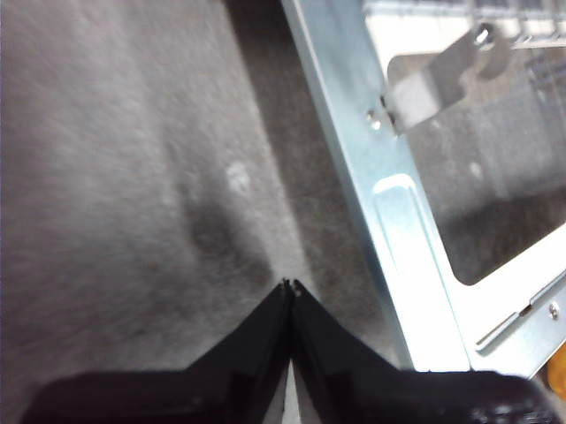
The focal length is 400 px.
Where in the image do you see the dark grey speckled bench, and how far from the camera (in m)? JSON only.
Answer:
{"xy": [116, 177], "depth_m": 0.128}

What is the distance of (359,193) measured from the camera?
0.120 m

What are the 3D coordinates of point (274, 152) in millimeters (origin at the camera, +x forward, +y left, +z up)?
(160, 6, 24)

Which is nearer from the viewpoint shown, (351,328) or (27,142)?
(27,142)

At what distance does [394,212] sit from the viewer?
0.417ft

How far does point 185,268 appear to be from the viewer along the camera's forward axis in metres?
0.133

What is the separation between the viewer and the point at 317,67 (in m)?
0.122

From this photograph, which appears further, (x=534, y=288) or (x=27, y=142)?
(x=534, y=288)

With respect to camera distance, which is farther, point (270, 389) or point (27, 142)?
point (27, 142)

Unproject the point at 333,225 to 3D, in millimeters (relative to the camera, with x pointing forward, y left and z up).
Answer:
(169, -19, -6)

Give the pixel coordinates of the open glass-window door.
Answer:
(398,222)

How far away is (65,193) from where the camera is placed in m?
0.119

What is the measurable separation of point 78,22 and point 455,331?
159 millimetres

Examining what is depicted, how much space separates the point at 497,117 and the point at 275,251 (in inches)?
7.18

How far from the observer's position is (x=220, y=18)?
15.9 centimetres

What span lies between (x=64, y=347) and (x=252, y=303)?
59 mm

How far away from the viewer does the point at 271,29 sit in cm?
17.1

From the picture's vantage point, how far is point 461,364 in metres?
0.130

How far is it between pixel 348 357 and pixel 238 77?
4.60 inches
